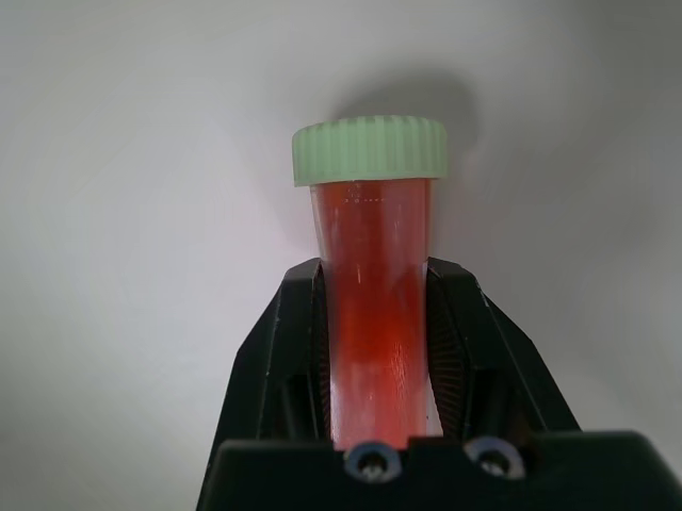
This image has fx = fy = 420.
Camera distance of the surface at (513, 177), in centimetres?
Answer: 10.3 centimetres
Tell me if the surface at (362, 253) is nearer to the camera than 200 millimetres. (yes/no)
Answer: Yes
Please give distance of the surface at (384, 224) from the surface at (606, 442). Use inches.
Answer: 2.0 inches
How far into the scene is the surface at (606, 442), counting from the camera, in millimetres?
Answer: 54 millimetres
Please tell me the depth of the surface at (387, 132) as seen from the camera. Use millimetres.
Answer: 77 millimetres
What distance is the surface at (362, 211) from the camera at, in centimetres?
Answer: 8.4 centimetres
